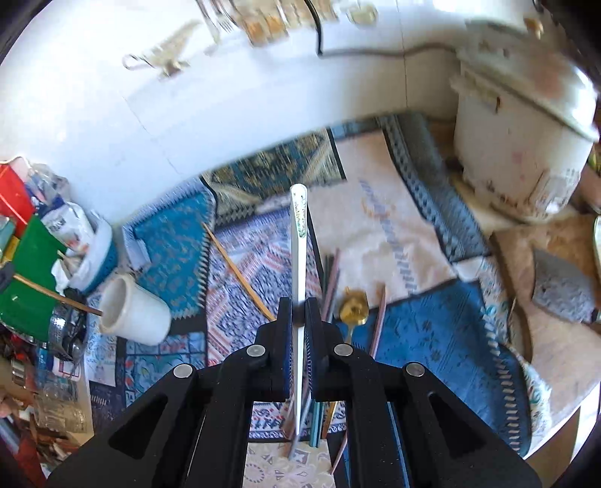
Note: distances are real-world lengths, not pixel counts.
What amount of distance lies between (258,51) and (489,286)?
43.7cm

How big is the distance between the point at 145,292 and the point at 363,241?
1.055 ft

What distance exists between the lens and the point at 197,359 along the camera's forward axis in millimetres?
273

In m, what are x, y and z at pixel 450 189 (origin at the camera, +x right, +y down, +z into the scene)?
(0.253, -0.095, 0.305)

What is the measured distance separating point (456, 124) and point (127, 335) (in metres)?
0.607

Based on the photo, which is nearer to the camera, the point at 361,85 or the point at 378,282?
the point at 378,282

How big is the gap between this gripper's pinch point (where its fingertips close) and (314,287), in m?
0.156

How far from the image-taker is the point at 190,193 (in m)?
0.411

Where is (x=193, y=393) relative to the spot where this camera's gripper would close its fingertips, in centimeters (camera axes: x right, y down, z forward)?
(-3.4, 1.1, -6.9)

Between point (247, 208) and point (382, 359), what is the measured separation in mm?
314

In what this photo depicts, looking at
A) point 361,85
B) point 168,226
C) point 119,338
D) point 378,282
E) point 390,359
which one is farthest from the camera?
point 168,226

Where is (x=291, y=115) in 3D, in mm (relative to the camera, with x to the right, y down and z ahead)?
(-3, -214, 329)

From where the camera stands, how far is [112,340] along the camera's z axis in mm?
328

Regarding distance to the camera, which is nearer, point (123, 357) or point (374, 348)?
point (374, 348)

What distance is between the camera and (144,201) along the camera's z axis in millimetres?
425

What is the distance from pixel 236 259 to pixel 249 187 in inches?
5.97

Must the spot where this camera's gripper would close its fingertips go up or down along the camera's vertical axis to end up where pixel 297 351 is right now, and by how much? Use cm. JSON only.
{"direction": "down", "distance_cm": 2.2}

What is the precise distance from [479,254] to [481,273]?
2.9 centimetres

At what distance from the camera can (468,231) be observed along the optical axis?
261 mm

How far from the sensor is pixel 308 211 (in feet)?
1.164

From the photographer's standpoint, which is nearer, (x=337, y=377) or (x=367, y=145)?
(x=337, y=377)

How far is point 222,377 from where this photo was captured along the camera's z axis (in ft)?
0.210

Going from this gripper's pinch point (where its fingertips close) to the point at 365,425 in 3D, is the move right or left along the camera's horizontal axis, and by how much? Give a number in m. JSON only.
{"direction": "right", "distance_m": 0.017}

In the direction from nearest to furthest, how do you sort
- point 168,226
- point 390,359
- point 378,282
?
point 390,359, point 378,282, point 168,226

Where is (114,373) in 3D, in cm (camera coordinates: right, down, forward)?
(-33.6, 23.5, 28.7)

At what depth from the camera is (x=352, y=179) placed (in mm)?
366

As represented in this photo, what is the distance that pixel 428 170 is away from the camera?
31.9 centimetres
